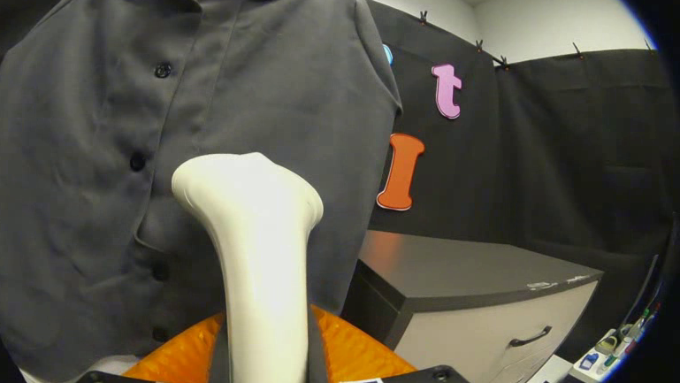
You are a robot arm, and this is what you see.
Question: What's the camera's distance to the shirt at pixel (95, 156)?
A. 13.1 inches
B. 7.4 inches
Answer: B

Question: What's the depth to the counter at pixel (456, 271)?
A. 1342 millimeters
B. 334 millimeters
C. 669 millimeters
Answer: B

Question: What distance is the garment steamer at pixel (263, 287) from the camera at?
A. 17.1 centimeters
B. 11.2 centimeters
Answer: B

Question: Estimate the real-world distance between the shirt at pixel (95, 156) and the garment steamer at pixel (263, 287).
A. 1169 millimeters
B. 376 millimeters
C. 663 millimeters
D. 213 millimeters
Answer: D

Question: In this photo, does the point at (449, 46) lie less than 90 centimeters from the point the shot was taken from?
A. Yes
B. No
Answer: B

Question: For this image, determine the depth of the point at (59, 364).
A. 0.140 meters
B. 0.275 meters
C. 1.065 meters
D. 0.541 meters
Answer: A

